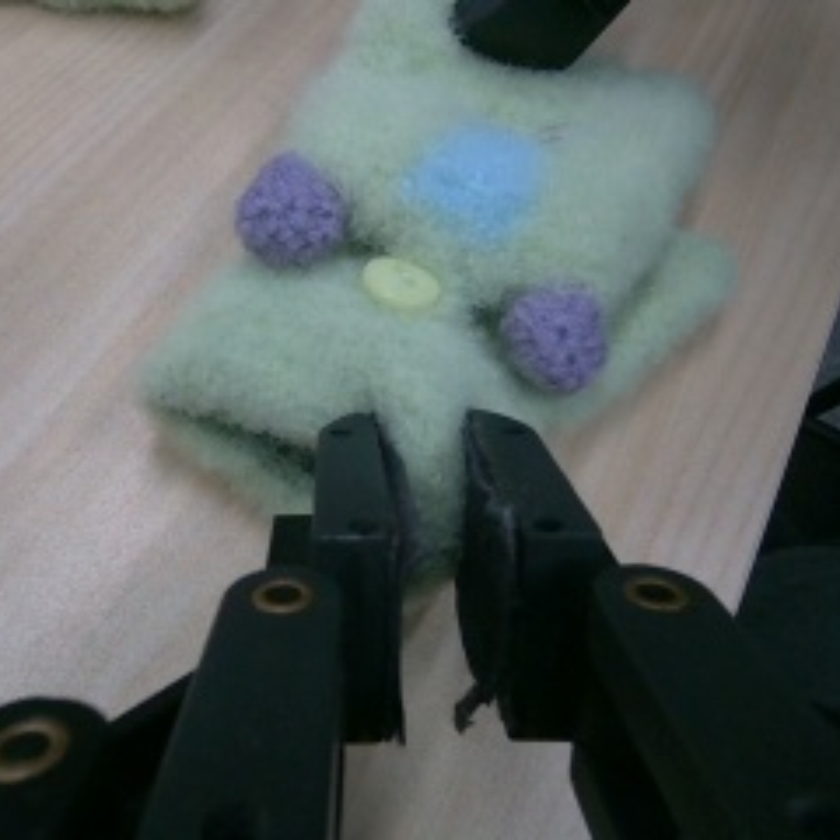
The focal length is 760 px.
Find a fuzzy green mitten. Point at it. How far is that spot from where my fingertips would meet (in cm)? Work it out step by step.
Where the fingertips would meet: at (425, 470), depth ~ 11.4 cm
Fuzzy green mitten: at (470, 271), depth ~ 11.3 cm
Ahead = object depth - fingertip depth = 11.3 - 11.4 = -0.1 cm
Right of the fingertips ~ 0.7 cm
Down from the fingertips ~ -3.0 cm
Distance = sqrt(ahead**2 + right**2 + down**2) = sqrt((-0.1)**2 + 0.7**2 + (-3.0)**2) = 3.1 cm
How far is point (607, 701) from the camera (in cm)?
6.6
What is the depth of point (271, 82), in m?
0.156
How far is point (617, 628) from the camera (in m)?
0.060
